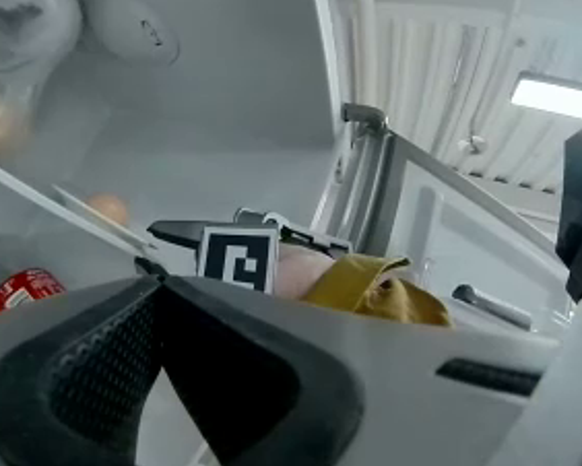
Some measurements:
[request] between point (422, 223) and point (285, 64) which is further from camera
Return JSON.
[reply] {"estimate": "point (422, 223)"}
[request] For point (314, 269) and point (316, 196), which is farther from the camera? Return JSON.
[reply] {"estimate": "point (316, 196)"}
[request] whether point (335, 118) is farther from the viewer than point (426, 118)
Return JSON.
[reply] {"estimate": false}
